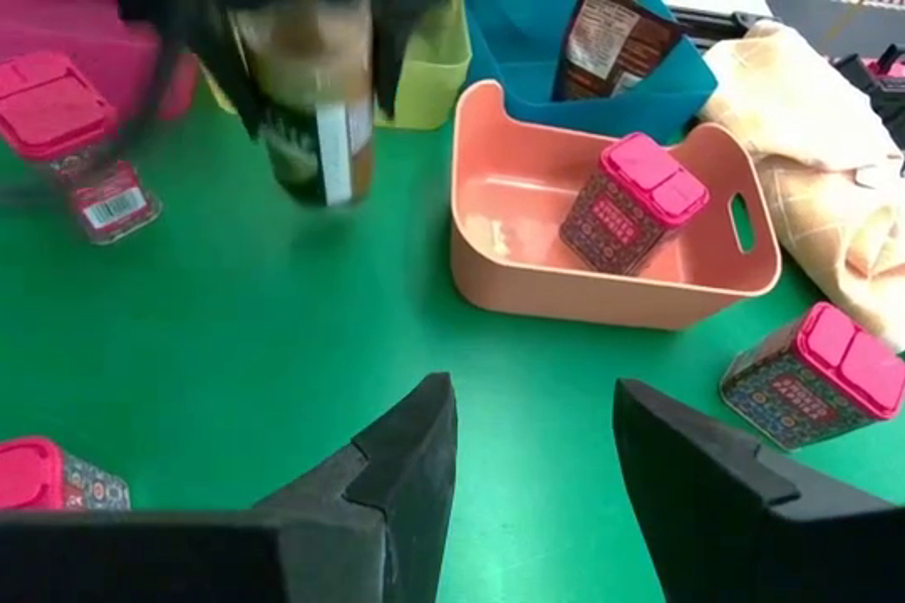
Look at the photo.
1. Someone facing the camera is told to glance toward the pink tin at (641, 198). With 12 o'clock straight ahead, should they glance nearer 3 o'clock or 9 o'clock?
9 o'clock
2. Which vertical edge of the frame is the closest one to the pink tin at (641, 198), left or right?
Right
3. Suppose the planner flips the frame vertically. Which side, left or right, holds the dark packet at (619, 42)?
Right
